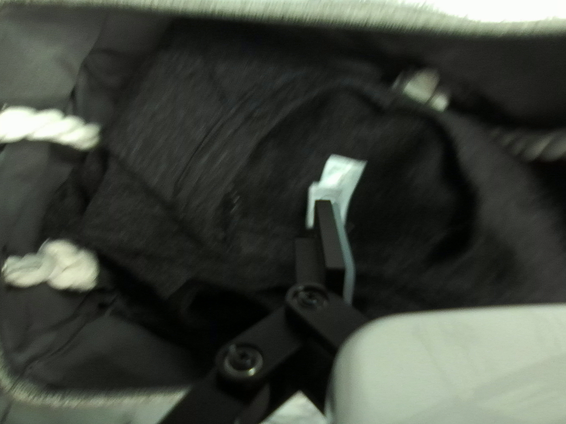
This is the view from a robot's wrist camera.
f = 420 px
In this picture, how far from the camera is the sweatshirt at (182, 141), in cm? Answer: It's about 22.7 centimetres away.
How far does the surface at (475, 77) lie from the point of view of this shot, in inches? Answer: Around 9.5 inches.
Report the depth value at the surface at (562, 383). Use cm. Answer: Its depth is about 6.7 centimetres.
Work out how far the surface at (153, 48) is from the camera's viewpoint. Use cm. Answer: Somewhere near 23.5 centimetres.
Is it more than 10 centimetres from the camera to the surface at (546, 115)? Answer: yes
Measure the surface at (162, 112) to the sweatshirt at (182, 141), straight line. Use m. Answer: Roughly 0.019 metres in a straight line.
